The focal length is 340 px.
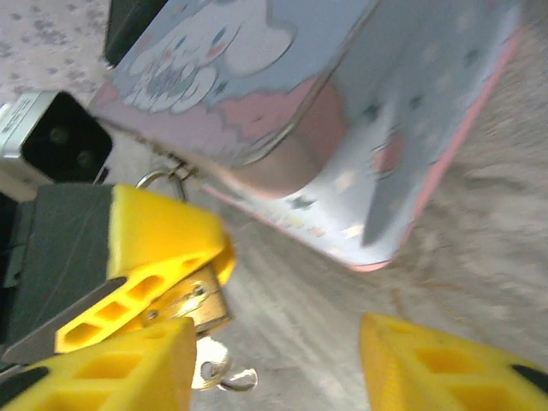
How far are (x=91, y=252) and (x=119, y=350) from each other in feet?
0.134

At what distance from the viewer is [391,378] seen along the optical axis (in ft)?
0.229

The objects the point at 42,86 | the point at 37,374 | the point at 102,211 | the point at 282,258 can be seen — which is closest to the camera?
the point at 37,374

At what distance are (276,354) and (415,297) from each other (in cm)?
9.0

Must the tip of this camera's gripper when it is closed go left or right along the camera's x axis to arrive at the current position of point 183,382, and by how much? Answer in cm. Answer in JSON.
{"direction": "left", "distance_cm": 2.4}

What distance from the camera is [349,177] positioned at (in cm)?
10.0

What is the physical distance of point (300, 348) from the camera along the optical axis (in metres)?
0.182

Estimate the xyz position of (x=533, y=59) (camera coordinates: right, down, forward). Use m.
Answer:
(0.103, -0.059, 0.133)

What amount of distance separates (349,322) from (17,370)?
13.2cm

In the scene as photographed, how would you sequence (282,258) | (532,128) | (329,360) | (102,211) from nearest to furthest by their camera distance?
(102,211)
(532,128)
(329,360)
(282,258)

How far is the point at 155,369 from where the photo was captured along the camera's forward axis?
0.065 metres

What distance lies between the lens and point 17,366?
98mm

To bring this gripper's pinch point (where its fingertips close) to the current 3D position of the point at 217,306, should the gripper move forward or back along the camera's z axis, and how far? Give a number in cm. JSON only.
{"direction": "forward", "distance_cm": 2.3}

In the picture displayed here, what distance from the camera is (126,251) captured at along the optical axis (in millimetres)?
100

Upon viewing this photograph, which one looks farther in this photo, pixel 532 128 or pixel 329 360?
pixel 329 360

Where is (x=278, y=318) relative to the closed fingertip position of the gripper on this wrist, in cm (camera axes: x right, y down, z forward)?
(0.1, 3.2, 10.5)

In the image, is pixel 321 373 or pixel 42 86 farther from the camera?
pixel 42 86

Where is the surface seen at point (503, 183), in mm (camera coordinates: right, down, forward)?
(90, -9, 131)

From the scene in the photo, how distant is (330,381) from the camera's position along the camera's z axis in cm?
16.6

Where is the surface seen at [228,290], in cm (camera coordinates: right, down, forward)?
(-3.3, 6.0, 23.7)

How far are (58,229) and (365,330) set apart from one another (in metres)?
0.100

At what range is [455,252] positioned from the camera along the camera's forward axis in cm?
13.8

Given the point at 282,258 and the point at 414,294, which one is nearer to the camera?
the point at 414,294

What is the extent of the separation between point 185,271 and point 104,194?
0.037 m

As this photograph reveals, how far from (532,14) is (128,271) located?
18.2 centimetres

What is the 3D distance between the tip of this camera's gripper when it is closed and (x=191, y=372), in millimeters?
26

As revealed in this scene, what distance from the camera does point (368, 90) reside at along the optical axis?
9.2 centimetres
